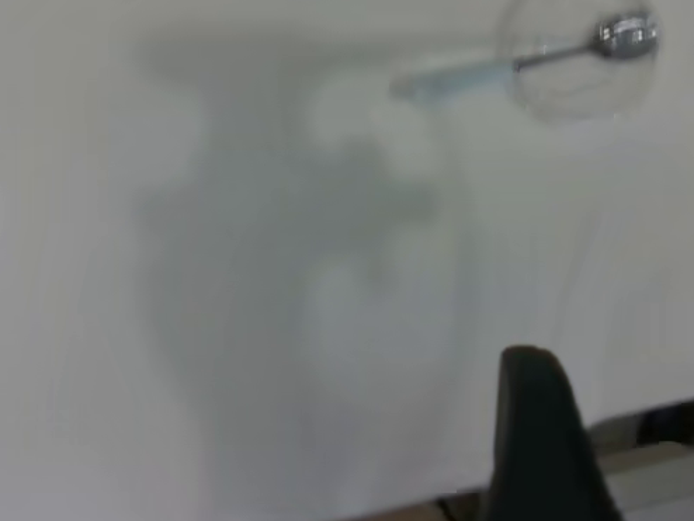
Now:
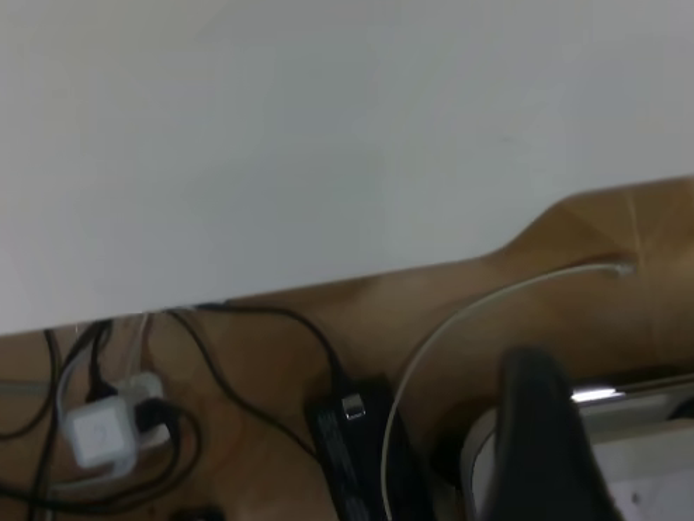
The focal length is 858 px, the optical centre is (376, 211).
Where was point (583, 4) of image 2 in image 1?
[600, 261]
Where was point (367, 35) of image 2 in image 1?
[413, 303]
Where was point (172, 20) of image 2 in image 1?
[241, 305]
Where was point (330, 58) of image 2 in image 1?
[383, 325]
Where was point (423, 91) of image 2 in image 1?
[465, 347]
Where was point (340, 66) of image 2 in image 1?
[392, 332]
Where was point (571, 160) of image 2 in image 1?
[592, 394]
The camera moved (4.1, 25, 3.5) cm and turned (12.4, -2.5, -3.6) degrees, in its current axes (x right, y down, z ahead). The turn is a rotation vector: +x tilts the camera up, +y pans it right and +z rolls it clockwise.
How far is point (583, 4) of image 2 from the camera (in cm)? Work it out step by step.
In image 1: (600, 261)
Lens distortion: small
Corrected for the turn = (600, 261) rotated by (-12.4, 2.5, 3.6) degrees = (640, 471)
Disparity in y = 471 − 4 = 467 px
Pixels from centre = 471 − 211 = 260 px
Depth = (focal length × move down − pixels from centre × move ahead) ÷ disparity = (858 × 25 − 260 × 3.5) ÷ 467 = (21450 − 910) ÷ 467 = 20540 ÷ 467 = 44.0 cm
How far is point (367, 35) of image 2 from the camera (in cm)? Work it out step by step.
In image 1: (413, 303)
Lens distortion: small
Corrected for the turn = (413, 303) rotated by (-12.4, 2.5, 3.6) degrees = (441, 502)
Disparity in y = 502 − 35 = 467 px
Pixels from centre = 502 − 211 = 291 px
Depth = (focal length × move down − pixels from centre × move ahead) ÷ disparity = (858 × 25 − 291 × 3.5) ÷ 467 = (21450 − 1018.5) ÷ 467 = 20431.5 ÷ 467 = 43.8 cm
